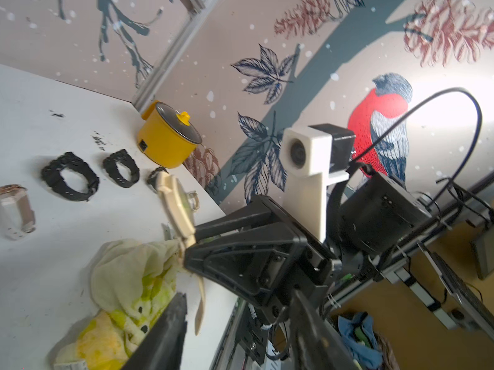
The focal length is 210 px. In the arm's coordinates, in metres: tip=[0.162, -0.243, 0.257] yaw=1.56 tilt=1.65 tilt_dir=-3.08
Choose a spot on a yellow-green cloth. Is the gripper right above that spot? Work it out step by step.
Yellow-green cloth: at (130, 283)
Where the gripper would land: below the image
Offset right in the image: about -0.016 m
Offset up in the image: about 0.148 m
Image right, in the arm's axes = (cos(yaw), sin(yaw)) = (cos(1.56), sin(1.56)) = (0.011, 1.000)
Image up, in the arm's axes = (-sin(yaw), cos(yaw)) = (-1.000, 0.011)
Move = offset right * image right + offset up * image up = -0.016 * (0.011, 1.000) + 0.148 * (-1.000, 0.011) = (-0.148, -0.014) m
Target = tip + move = (0.162, -0.243) + (-0.148, -0.014) = (0.014, -0.257) m
Distance to move = sqrt((-0.148)^2 + (-0.014)^2) = 0.149 m
Lined up (within 0.02 m)? 0.149 >= 0.02, so no
